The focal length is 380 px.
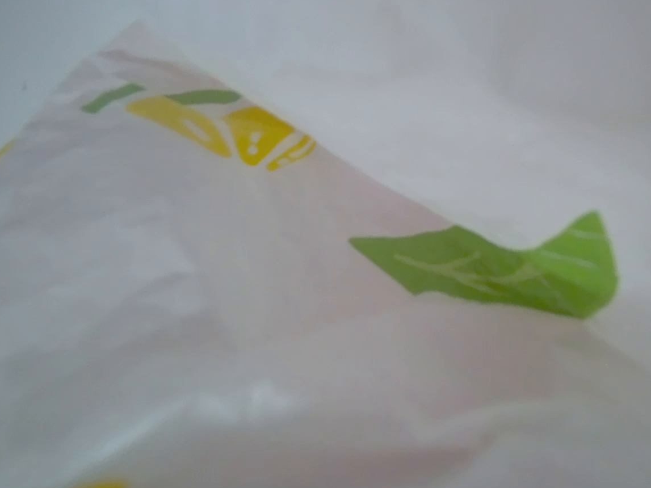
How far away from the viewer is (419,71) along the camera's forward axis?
0.167m

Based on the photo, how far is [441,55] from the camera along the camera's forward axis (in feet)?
0.539

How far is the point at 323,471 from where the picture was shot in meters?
0.101

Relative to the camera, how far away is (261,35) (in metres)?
0.218

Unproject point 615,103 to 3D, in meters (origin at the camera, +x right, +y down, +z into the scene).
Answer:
(0.116, -0.053, 0.132)

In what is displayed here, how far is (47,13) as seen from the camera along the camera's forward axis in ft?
1.130

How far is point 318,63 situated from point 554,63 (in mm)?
111

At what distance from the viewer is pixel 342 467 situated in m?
0.099

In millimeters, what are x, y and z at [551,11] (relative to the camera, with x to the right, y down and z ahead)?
(99, -96, 151)

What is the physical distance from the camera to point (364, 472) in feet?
0.315

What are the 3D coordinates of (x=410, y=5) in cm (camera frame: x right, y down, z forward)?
(4.1, -10.6, 17.9)

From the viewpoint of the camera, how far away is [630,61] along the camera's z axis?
132mm

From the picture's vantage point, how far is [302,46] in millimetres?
203
